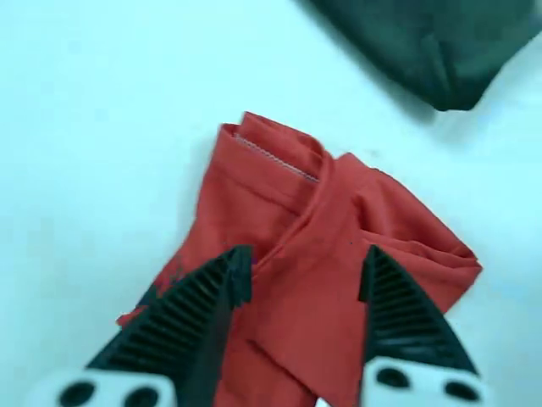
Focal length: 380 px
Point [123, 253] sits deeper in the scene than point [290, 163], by 4.3 cm.
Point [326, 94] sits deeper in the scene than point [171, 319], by 12.2 cm.
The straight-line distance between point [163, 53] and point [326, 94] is 9.9 cm.
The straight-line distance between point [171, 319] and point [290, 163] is 11.7 cm.
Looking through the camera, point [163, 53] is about 22.5 cm away.
